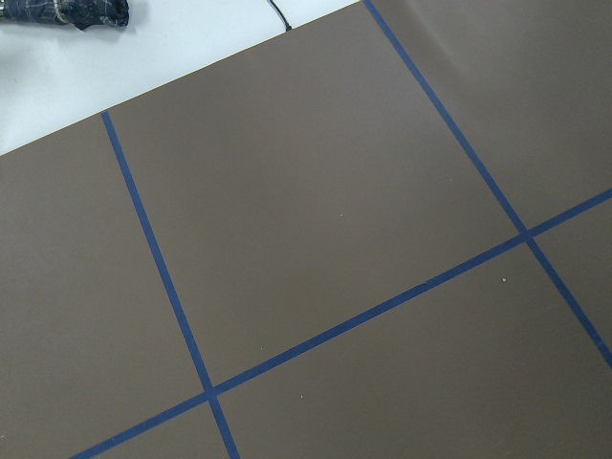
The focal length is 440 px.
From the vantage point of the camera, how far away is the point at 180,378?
0.500 meters

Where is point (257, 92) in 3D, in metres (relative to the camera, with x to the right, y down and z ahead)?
(-0.066, -0.190, 0.607)

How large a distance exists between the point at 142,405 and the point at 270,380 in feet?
0.477

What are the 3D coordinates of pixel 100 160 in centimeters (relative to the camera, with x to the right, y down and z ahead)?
(-27.3, -9.5, 59.0)

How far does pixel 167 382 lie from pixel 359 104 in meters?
0.418

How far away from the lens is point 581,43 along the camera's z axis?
1.962ft

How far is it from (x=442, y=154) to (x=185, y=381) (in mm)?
412

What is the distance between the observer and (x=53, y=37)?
784 mm

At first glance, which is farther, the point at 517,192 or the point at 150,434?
the point at 517,192

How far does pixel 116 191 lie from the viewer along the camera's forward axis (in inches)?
22.63

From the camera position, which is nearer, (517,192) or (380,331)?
(380,331)

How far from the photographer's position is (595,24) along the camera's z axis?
23.86 inches

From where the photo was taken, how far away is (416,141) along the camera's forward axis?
0.569 metres

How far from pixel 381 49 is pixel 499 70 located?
161 millimetres

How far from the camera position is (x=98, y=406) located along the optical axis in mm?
496

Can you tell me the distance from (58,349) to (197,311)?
0.549 ft

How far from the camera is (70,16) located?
2.491 ft

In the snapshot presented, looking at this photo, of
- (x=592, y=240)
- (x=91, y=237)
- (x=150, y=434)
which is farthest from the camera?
(x=91, y=237)

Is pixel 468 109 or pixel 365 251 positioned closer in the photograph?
pixel 365 251

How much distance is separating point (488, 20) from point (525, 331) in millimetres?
425

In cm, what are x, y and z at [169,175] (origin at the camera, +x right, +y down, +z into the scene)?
(-17.7, -7.3, 57.7)

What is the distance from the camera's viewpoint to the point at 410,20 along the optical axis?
2.056 ft

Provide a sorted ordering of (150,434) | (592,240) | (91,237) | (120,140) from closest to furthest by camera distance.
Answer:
(150,434) < (592,240) < (91,237) < (120,140)
